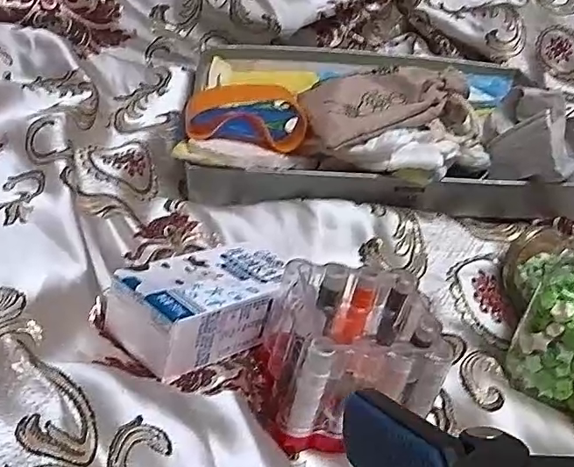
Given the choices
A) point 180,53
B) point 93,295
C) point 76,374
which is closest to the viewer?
point 76,374

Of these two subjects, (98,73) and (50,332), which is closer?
(50,332)

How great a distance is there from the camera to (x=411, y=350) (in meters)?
0.304

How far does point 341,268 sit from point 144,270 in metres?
0.107

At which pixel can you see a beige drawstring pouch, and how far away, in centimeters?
[374,104], 51.2 centimeters

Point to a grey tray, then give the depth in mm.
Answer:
[308, 186], 494 mm

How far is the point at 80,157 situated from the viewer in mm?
474

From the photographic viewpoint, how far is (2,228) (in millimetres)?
352

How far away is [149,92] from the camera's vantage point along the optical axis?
62.9cm

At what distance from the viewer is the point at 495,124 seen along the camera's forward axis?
1.826 ft

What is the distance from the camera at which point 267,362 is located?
34.3 cm

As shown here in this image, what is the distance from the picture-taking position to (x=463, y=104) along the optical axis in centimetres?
51.2

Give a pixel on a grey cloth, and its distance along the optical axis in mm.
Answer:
[535,140], 488 mm

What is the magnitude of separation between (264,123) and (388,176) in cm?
10.8

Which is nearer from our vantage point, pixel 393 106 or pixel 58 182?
pixel 58 182

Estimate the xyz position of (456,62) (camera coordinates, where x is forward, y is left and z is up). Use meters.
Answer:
(0.717, -0.199, 0.190)

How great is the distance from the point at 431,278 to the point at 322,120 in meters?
0.157

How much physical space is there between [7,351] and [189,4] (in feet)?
1.744

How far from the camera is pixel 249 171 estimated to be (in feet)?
1.592

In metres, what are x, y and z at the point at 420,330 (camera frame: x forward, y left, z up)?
(0.323, -0.068, -0.047)
